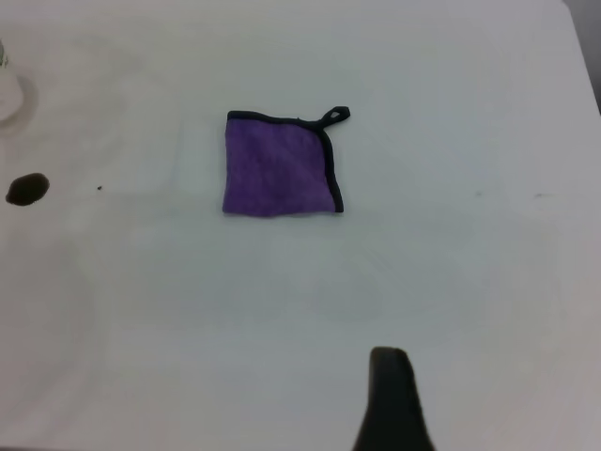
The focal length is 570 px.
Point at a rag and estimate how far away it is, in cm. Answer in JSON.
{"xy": [277, 169], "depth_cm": 56.6}
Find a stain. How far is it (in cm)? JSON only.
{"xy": [26, 189], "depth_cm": 56.2}
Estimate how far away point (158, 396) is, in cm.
46.1
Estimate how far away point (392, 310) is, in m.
0.501
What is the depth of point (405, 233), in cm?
54.2
